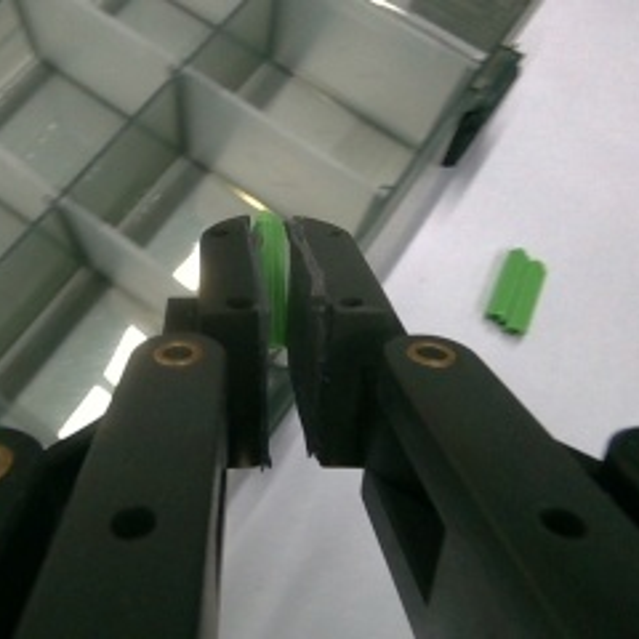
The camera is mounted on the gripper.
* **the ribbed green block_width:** 1.4 cm.
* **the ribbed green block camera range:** 17.5 cm.
